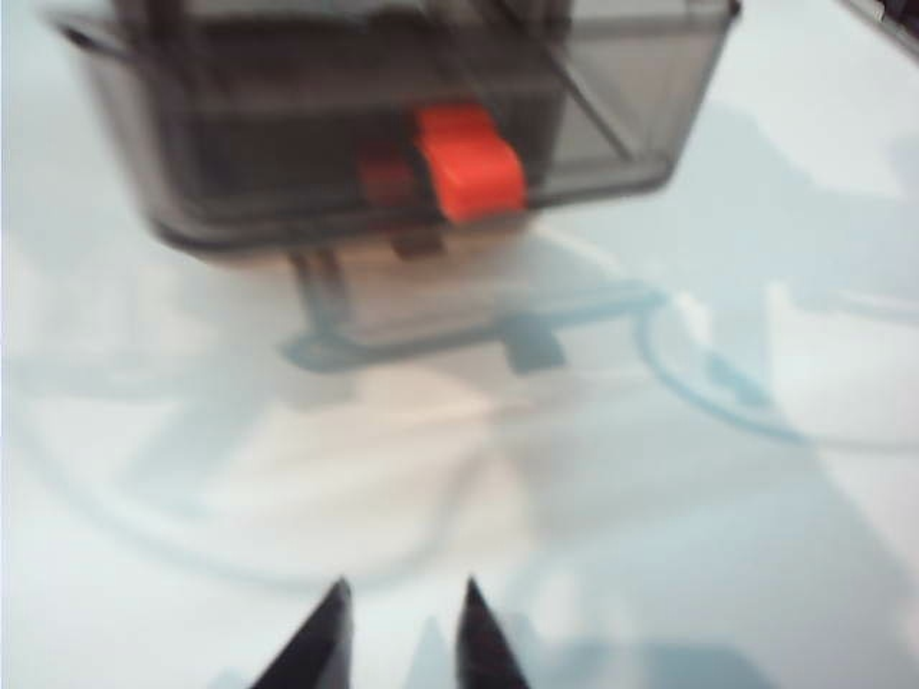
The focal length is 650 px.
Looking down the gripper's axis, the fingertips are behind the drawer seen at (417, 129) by 0.083 m.
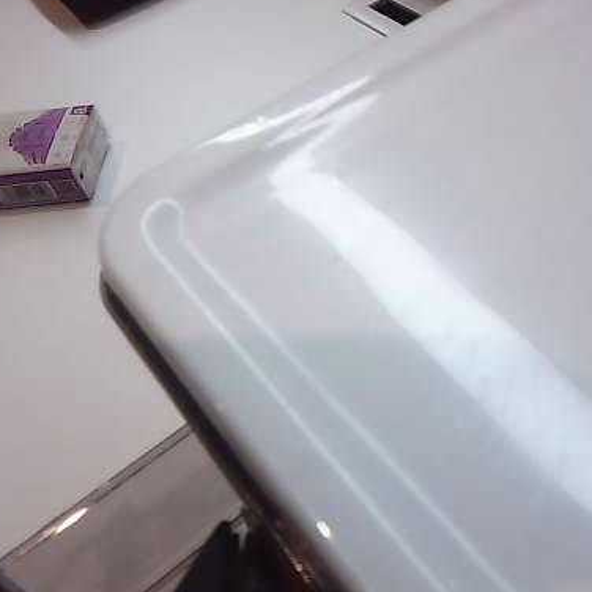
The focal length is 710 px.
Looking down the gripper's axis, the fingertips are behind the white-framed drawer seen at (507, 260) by 0.028 m.
